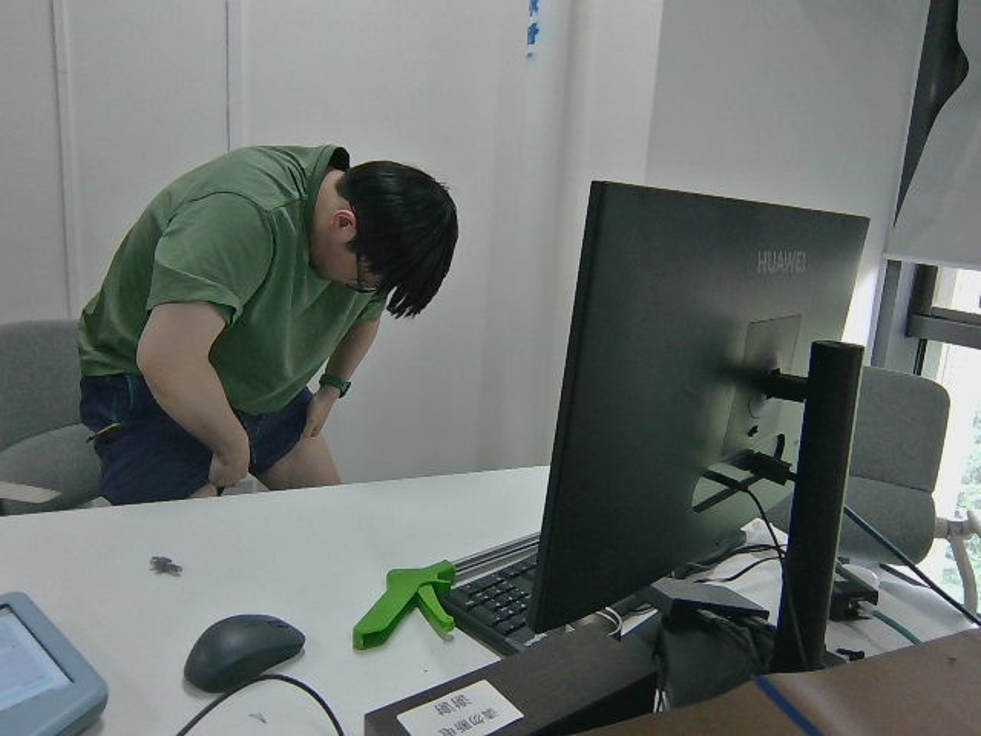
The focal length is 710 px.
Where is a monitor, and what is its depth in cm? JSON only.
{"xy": [707, 295], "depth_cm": 53.5}
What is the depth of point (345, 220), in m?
1.130
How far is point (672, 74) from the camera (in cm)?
175.2
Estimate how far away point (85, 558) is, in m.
0.824
